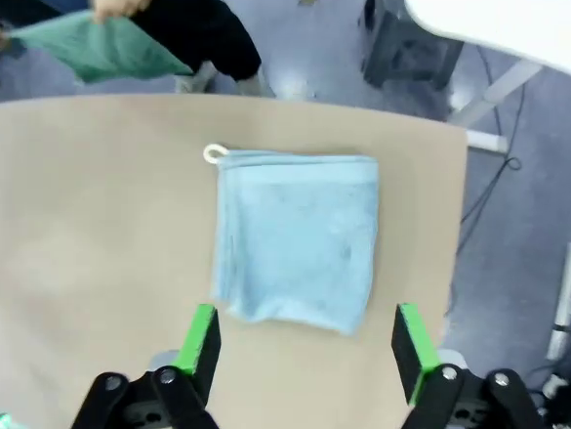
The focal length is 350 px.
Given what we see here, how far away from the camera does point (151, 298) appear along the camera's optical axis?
41.5 cm

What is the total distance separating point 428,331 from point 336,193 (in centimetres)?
19.3

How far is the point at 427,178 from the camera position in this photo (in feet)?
1.227

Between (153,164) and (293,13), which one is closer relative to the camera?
(153,164)

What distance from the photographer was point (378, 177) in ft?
1.253

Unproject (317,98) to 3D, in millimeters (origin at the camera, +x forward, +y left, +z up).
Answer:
(1292, -120, 441)

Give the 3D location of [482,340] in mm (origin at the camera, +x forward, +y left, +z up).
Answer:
(1174, -771, -487)

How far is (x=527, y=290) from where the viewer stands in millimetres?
1153

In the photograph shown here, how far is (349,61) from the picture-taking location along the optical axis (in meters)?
1.279

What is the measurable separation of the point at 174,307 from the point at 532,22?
2.052ft

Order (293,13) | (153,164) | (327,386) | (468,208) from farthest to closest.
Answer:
(293,13)
(468,208)
(153,164)
(327,386)

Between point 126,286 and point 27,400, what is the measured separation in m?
0.353

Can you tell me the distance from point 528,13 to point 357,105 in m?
0.919

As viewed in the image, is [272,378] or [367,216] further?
[272,378]

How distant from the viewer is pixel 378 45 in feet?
3.324

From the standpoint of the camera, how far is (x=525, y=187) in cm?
116.5

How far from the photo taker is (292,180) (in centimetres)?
37.1

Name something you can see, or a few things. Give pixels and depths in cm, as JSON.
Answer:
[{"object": "blue-grey towel", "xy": [299, 239], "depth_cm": 36.8}]
